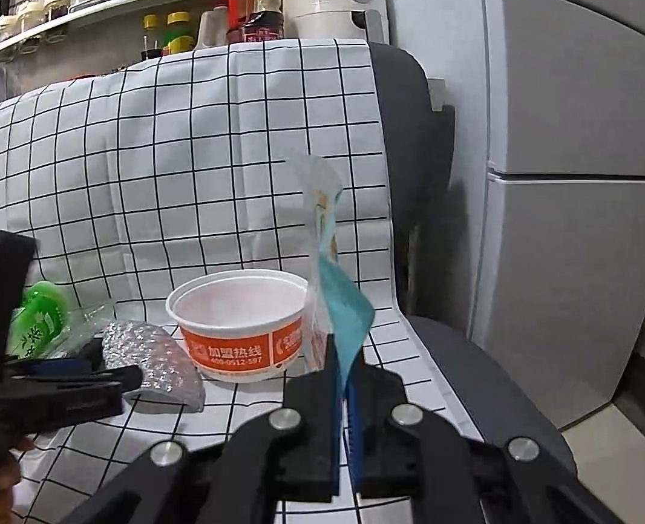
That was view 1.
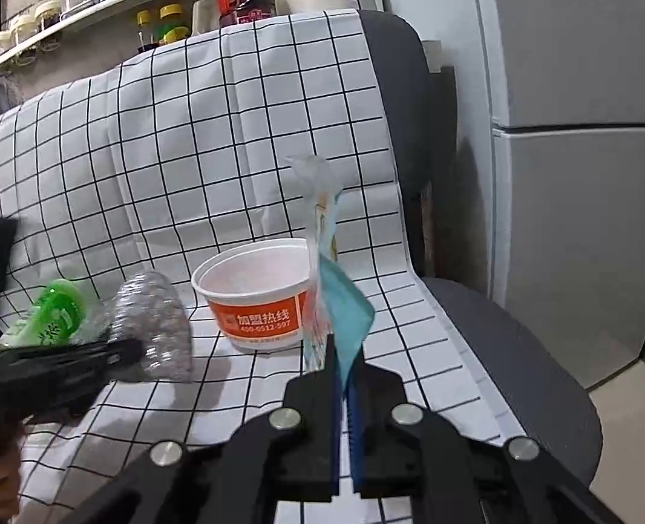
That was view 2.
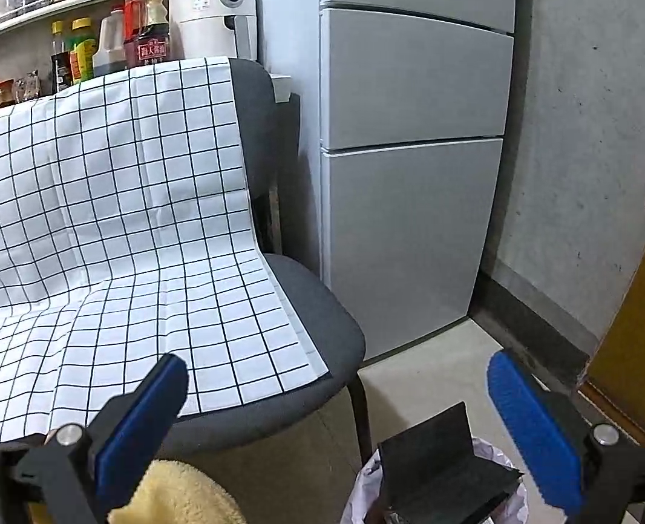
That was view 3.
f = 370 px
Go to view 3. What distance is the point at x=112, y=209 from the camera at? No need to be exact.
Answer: 22 in
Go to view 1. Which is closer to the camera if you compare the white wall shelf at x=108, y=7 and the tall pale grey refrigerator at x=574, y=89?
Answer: the tall pale grey refrigerator
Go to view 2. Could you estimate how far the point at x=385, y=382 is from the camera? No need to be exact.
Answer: 4 in
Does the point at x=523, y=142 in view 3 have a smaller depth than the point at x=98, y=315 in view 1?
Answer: no
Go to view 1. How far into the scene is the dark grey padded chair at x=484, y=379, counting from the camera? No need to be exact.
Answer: 12 in
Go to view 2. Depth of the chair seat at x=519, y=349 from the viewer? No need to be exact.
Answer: 11 in
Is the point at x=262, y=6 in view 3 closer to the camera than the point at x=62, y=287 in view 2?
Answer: no
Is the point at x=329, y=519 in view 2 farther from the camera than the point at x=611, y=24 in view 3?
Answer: no
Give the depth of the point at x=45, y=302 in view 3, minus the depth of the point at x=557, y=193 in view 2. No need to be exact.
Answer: 4 in
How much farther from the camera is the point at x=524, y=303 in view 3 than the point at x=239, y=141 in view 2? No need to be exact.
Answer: 23 in
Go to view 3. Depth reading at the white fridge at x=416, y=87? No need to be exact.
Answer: 26 in
